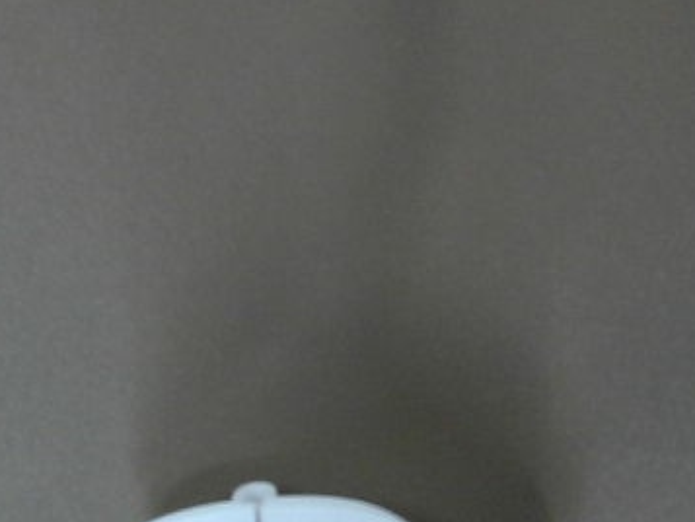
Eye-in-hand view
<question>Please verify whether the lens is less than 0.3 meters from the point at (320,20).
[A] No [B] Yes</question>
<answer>[B]</answer>
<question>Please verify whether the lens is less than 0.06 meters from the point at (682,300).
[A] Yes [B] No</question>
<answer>[B]</answer>
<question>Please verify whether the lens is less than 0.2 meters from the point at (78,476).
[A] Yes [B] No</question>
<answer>[A]</answer>
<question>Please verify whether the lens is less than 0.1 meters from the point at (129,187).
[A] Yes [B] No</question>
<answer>[B]</answer>
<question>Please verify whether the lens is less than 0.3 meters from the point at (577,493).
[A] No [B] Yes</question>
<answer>[B]</answer>
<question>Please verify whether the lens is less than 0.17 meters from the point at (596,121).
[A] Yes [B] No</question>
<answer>[A]</answer>
